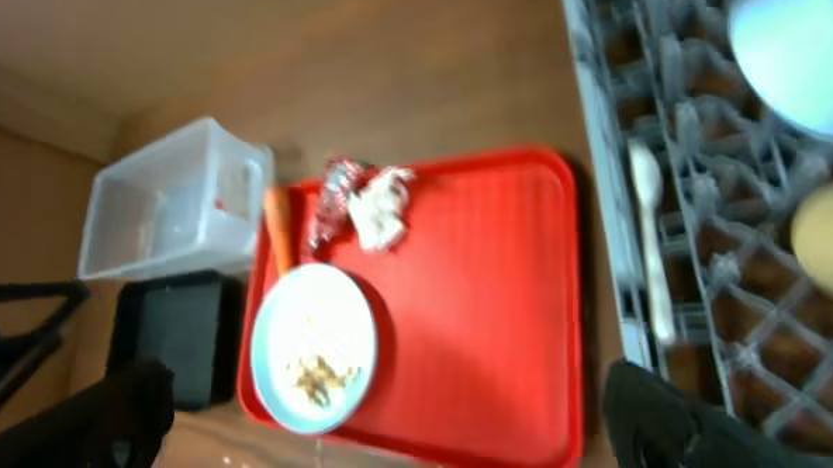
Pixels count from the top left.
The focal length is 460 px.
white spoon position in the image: (652, 243)
